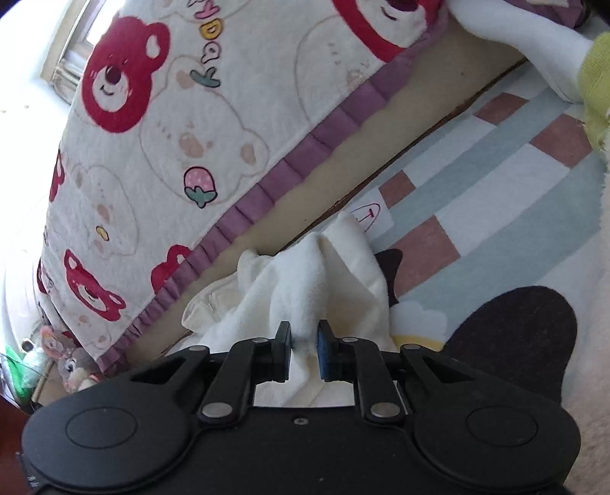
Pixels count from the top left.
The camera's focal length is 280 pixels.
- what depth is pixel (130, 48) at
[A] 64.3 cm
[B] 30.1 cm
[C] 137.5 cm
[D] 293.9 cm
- [B]
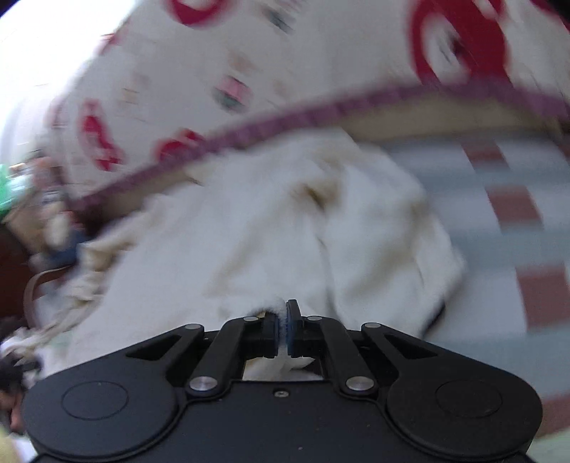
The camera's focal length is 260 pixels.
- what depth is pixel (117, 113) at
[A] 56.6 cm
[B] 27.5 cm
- [A]
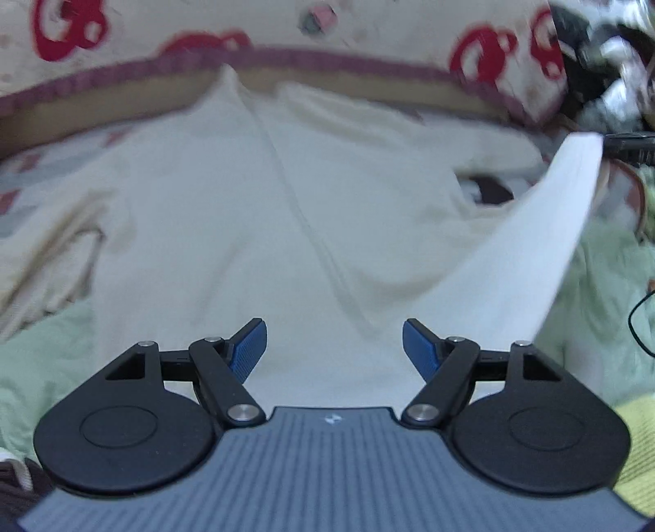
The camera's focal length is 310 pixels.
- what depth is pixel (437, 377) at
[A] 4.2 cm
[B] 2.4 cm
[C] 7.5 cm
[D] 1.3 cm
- [C]
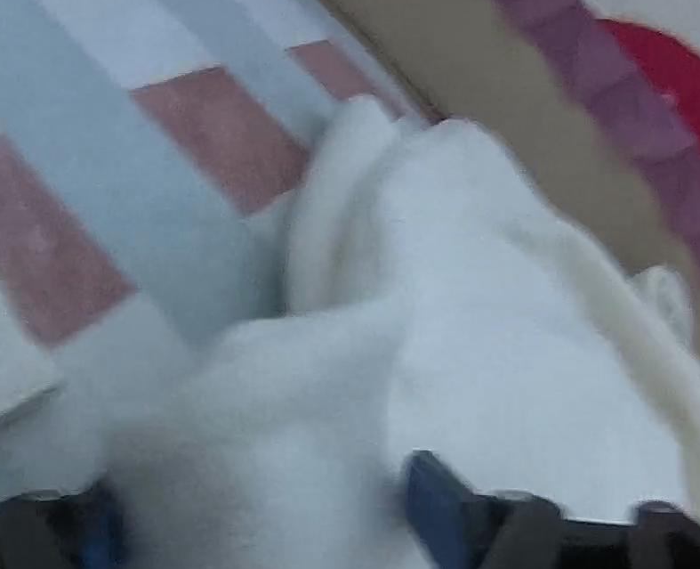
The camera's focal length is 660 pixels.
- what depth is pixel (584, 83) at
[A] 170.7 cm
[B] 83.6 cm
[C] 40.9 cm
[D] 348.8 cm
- [C]
